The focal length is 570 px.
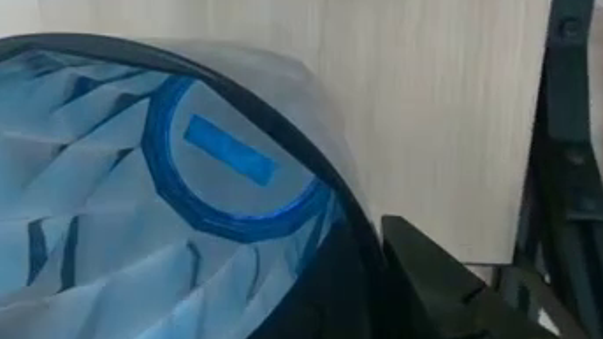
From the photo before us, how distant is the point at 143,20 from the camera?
218 mm

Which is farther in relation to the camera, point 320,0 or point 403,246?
point 320,0

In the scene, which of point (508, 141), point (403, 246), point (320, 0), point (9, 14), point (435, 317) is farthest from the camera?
point (9, 14)

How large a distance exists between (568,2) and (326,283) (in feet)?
0.676

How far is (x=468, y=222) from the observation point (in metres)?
0.251

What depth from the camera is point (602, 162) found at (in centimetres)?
28.2

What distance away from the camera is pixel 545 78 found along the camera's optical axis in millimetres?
238

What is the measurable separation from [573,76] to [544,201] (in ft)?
0.179

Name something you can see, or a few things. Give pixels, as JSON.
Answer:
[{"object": "blue cup", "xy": [92, 236]}]

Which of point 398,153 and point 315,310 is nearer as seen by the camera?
point 315,310

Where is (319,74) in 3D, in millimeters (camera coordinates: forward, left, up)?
(226, -7, 38)

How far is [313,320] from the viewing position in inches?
2.65

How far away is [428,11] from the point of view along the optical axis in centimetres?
21.8

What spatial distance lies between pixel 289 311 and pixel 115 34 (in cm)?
18.0

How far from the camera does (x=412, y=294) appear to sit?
7.4 cm

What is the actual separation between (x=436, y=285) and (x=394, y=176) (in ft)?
0.553

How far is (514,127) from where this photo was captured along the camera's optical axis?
23.5cm

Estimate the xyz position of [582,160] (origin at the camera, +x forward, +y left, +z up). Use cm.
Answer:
(23.8, -11.9, 0.4)
